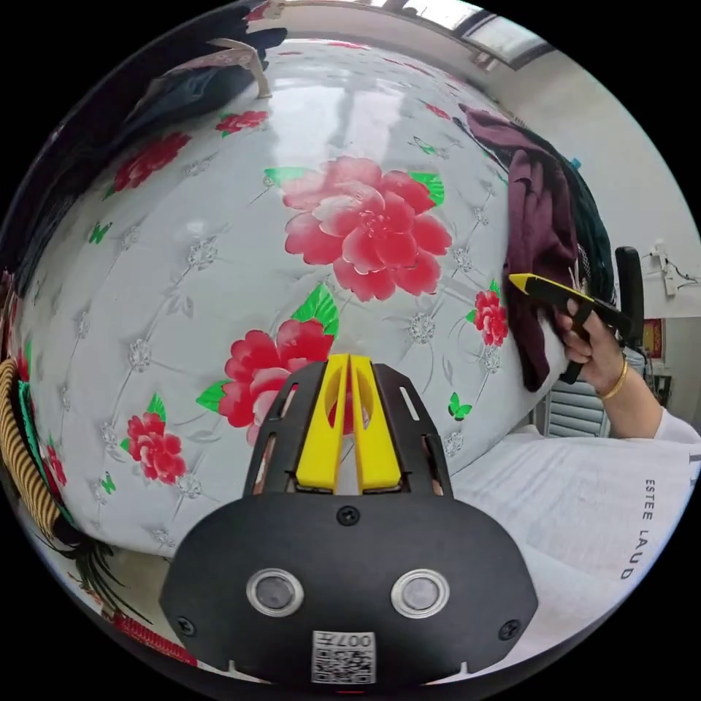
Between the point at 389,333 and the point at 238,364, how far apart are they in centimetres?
14.6

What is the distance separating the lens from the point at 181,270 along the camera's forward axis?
5.80 inches

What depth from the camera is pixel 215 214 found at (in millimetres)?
154

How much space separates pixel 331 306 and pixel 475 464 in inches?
10.94

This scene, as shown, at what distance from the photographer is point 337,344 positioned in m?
0.189

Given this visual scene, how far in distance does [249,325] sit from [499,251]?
367 mm

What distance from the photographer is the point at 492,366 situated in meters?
0.246

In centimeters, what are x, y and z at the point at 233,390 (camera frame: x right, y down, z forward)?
(-10.9, 3.1, 16.4)

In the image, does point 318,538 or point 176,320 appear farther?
point 176,320

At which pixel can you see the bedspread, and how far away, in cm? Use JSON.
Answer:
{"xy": [219, 241], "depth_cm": 15.7}

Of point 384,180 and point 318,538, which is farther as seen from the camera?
point 384,180

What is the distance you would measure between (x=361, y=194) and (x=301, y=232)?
0.090 m

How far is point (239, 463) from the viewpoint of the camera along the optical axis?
16.2 centimetres

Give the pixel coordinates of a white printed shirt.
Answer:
(576, 504)

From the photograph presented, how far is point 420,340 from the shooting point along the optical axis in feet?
0.698

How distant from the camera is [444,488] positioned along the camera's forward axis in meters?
0.058

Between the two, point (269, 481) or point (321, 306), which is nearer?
point (269, 481)

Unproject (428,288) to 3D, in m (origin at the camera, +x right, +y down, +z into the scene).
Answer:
(0.083, -0.075, 0.215)

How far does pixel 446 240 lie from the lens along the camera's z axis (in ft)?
0.736

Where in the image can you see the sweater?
[537, 241]

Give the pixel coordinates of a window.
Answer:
(504, 36)
